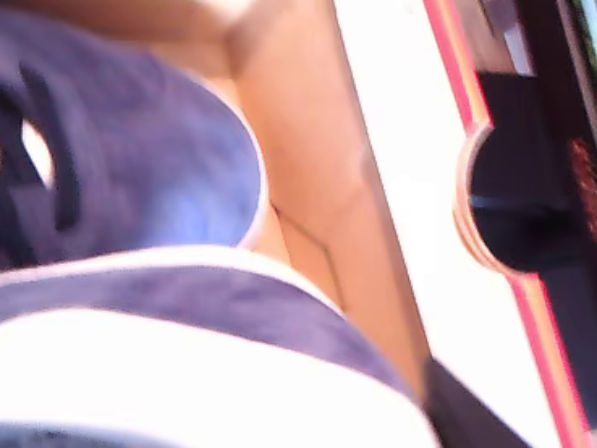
Input: Does the spot at (304, 181) sit beyond the 4 inches mark from the camera? Write 1 for yes and 0 for no.
Output: 1
Input: Give me the range from the camera to the spot at (322, 387). I need it in inches. Spell it out.
Output: Three inches.
Input: The spot at (502, 371) closer than 18 inches to the lens? Write 1 for yes and 0 for no.
Output: 1
Input: In three-dimensional space, how far apart are the spot at (304, 181) and the spot at (322, 387)? I need it in inches. Spell it out.
Output: Eight inches.
Input: 6.5 inches: is the spot at (335, 21) farther than that from the camera? Write 1 for yes and 0 for no.
Output: 1
Input: How far back from the lens is the spot at (521, 314)? I need it in inches. Spell it out.
Output: Eight inches.
